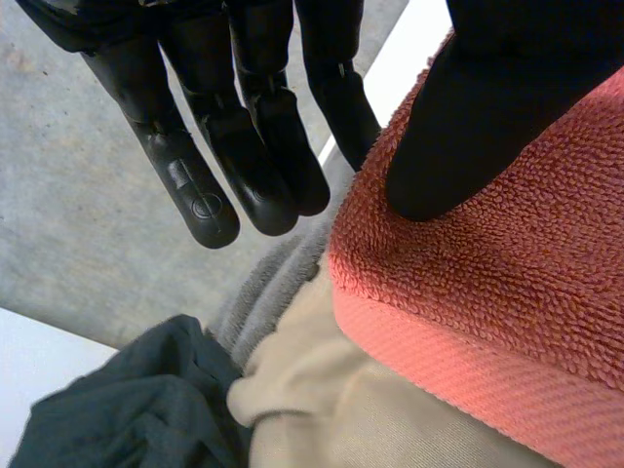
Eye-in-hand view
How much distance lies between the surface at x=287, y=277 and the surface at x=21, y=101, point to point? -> 18.1 inches.
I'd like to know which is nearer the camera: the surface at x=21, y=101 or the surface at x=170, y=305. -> The surface at x=21, y=101.
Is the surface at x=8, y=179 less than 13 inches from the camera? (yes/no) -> No.
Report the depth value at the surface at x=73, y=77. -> 19.9 inches.
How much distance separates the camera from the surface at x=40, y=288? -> 21.9 inches.
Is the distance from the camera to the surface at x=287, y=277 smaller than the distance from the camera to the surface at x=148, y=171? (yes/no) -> Yes.
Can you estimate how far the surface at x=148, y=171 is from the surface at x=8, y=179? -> 7.1 inches.
